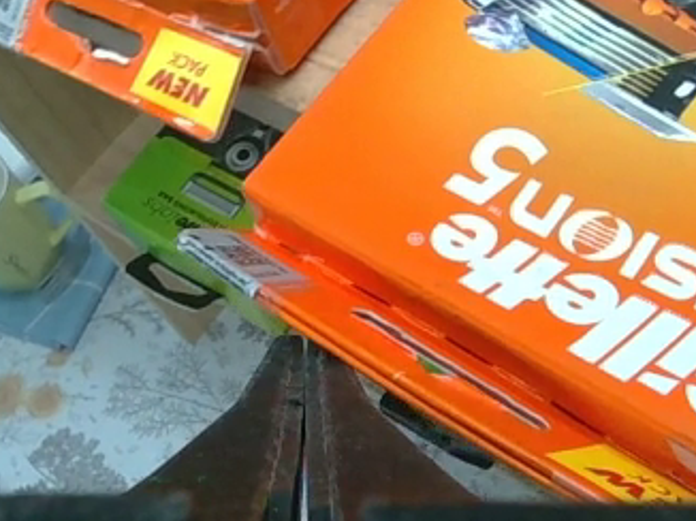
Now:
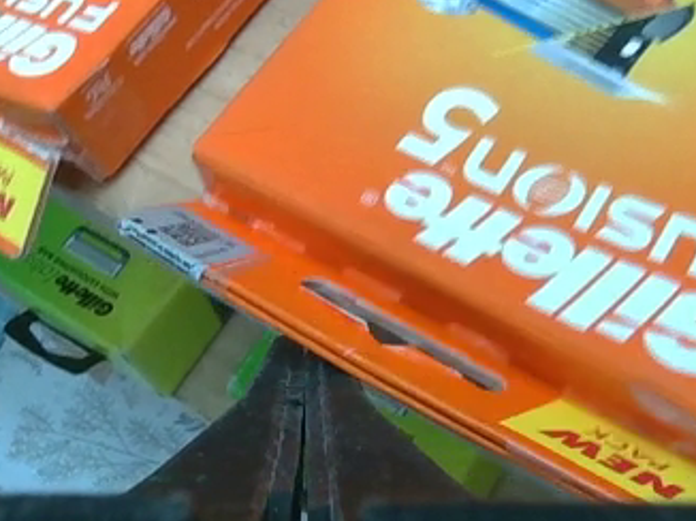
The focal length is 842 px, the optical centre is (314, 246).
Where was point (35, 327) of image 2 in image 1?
[154, 268]
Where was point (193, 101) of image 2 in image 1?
[360, 6]
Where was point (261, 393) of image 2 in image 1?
on the gripper
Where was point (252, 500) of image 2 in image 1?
on the gripper
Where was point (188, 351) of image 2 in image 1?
hidden
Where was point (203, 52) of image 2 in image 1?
out of view
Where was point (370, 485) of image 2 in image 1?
on the gripper
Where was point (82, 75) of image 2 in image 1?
out of view
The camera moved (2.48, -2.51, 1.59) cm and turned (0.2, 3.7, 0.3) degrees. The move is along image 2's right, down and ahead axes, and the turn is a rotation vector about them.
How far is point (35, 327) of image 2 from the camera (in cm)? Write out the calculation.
Match in image 1: (154, 268)
Lens distortion: small
Corrected for the turn = (154, 268) rotated by (-0.2, -3.7, -0.3) degrees = (97, 272)
Shift in x = 97 − 35 = 62 px
Pixels from centre = 97 − 314 = -217 px
Depth = (focal length × move right − pixels from centre × move ahead) / shift = (842 × 2.48 − (-217) × 1.59) / 62 = (2088.16 − (-345.03)) / 62 = 2433.19 / 62 = 39.2 cm
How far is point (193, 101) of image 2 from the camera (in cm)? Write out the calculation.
Match in image 1: (360, 6)
Lens distortion: small
Corrected for the turn = (360, 6) rotated by (-0.2, -3.7, -0.3) degrees = (304, 9)
Shift in x = 304 − 193 = 111 px
Pixels from centre = 304 − 314 = -10 px
Depth = (focal length × move right − pixels from centre × move ahead) / shift = (842 × 2.48 − (-10) × 1.59) / 111 = (2088.16 − (-15.9)) / 111 = 2104.06 / 111 = 19.0 cm
